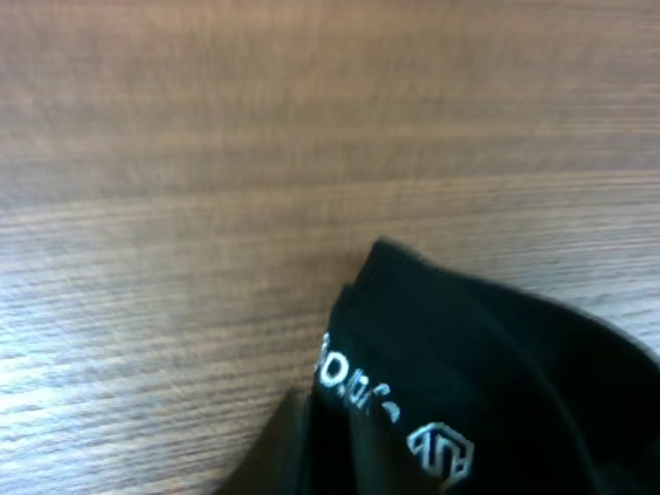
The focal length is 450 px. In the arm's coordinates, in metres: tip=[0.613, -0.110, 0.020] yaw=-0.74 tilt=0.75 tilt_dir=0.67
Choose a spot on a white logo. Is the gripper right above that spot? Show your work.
White logo: at (442, 448)
Where the gripper would land: (317, 401)
Gap right in the image ≈ 0.031 m
Gap up in the image ≈ -0.011 m
Image right, in the arm's axes = (cos(yaw), sin(yaw)) = (cos(-0.74), sin(-0.74)) = (0.738, -0.674)
Image up, in the arm's axes = (-sin(yaw), cos(yaw)) = (0.674, 0.738)
Move = gap right × image right + gap up × image up = 0.031 × (0.738, -0.674) + (-0.011) × (0.674, 0.738) = (0.015, -0.029) m
New position = tip + move = (0.613, -0.110) + (0.015, -0.029) = (0.628, -0.139) m
Length of the move = √(0.015² + (-0.029)²) = 0.033 m
Lined up (within 0.02 m)? 0.033 ≥ 0.02, so no
